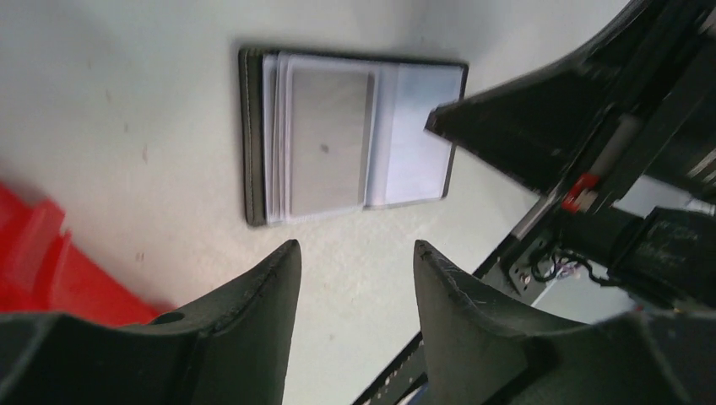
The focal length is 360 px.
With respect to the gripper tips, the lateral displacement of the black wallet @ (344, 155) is 8 millimetres left.
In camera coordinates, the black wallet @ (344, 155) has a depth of 228 millimetres.
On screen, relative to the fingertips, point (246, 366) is lower.
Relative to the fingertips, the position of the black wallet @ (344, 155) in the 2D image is higher.
